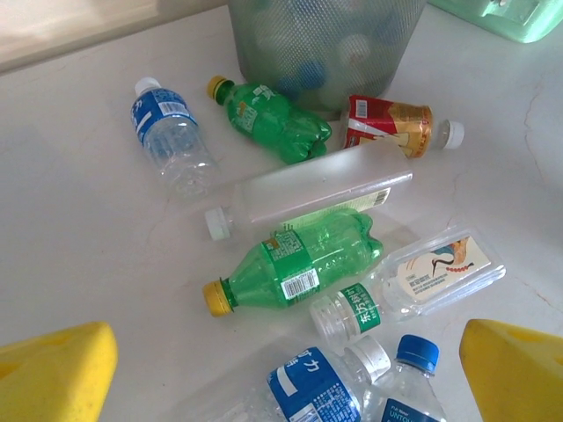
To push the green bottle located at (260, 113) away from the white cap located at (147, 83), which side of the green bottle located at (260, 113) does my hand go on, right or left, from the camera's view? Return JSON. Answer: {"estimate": "left"}
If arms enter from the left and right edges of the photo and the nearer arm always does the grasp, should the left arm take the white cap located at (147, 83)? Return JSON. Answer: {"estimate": "yes"}
